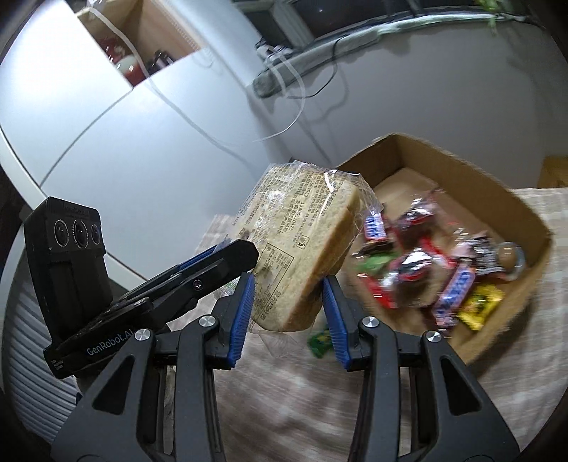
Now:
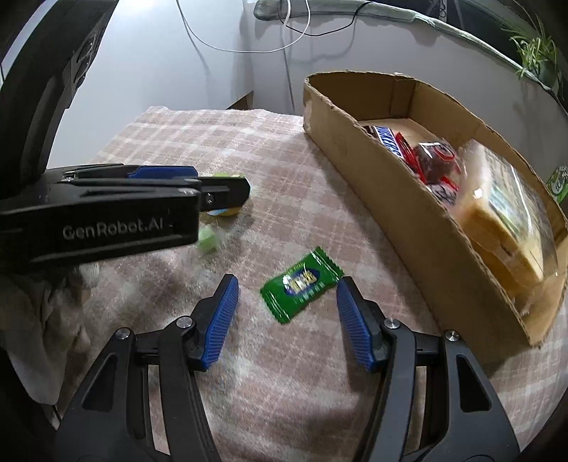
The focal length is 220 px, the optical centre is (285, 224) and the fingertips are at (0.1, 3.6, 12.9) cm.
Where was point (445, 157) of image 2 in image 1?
[419, 221]
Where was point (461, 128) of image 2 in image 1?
[442, 167]
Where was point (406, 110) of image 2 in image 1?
[398, 161]
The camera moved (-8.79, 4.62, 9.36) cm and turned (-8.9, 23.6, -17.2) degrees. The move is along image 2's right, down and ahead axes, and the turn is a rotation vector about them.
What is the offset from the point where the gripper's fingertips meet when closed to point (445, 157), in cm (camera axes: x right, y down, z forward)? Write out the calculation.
In image 1: (419, 221)
Lens distortion: too large to triangulate
Estimated depth ~ 13.8 cm
Right of the camera ~ 13.1 cm
Down from the camera ~ -5.5 cm
Offset = (right, down, depth) - fingertips = (13.1, -5.5, 13.8) - (0.1, 3.6, 12.9) = (13.0, -9.1, 0.9) cm
If I closed now, would that point be between the fingertips? no
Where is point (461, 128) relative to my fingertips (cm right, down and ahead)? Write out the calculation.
In image 1: (442, 167)
Lens distortion: too large to triangulate
Estimated depth ~ 16.6 cm
Right of the camera ~ 19.6 cm
Down from the camera ~ -10.6 cm
Offset = (right, down, depth) - fingertips = (19.6, -10.6, 16.6) - (0.1, 3.6, 12.9) = (19.5, -14.2, 3.7) cm
If I closed now, would that point be between the fingertips? no
